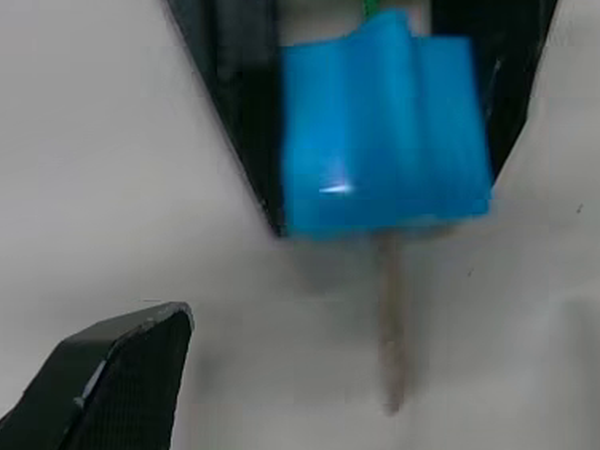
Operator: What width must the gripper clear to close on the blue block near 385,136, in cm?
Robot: 3 cm
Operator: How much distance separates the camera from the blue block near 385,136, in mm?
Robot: 87 mm
